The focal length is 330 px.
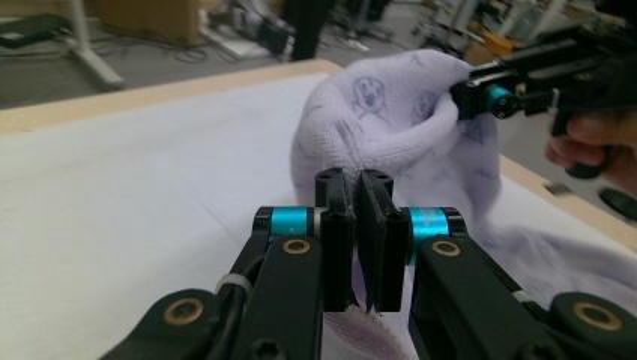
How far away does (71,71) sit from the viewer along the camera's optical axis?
1.536 m

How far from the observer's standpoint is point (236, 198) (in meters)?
0.275

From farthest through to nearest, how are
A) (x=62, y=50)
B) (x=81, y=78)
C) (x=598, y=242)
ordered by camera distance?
(x=62, y=50)
(x=81, y=78)
(x=598, y=242)

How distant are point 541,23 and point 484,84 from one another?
3.523 meters

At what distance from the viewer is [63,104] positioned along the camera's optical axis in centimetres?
33.9

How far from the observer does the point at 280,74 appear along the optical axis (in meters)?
0.543

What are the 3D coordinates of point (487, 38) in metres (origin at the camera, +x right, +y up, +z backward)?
(1.238, 1.042, -2.376)

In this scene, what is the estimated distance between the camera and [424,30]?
3786mm

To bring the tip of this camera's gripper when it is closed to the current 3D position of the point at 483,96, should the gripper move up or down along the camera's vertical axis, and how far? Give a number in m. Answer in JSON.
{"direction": "up", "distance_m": 0.058}

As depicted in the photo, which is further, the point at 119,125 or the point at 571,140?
the point at 119,125

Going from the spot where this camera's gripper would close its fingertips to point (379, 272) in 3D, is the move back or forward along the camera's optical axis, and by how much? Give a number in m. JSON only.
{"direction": "back", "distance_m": 0.031}

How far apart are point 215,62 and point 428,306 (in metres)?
2.147

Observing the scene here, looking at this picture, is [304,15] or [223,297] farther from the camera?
[304,15]

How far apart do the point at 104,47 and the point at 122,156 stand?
76.84 inches

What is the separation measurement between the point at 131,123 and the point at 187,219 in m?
0.140

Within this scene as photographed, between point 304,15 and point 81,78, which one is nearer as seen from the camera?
point 304,15

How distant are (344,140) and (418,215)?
0.147 ft

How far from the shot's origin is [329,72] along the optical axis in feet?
1.978

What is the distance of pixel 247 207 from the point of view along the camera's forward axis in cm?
27.0

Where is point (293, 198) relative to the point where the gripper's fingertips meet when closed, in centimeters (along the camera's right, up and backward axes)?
(-3.2, -0.9, -17.8)

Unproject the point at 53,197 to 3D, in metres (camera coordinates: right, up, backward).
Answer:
(-0.191, -0.012, -0.233)

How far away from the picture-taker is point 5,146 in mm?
258

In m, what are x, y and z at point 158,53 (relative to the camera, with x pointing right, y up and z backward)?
(-0.932, 0.738, -1.884)

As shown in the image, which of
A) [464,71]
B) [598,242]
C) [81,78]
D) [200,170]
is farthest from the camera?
[81,78]

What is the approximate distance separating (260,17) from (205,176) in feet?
7.105

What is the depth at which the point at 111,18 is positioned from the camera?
1.914 metres

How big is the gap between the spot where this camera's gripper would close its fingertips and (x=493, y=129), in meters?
0.147
